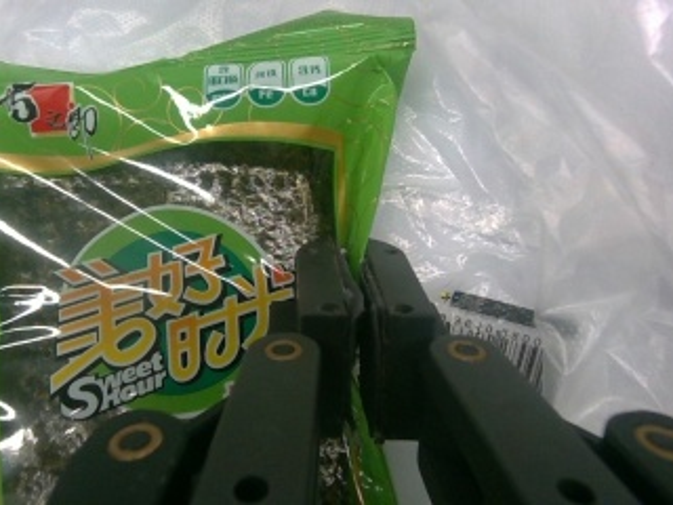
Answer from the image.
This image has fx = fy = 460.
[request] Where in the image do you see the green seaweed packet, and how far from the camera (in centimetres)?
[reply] (167, 264), 8.9 centimetres
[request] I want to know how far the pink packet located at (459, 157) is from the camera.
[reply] I can't answer that: there isn't a pink packet in the photo.
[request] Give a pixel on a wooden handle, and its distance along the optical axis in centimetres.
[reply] This image doesn't seem to have a wooden handle in it.
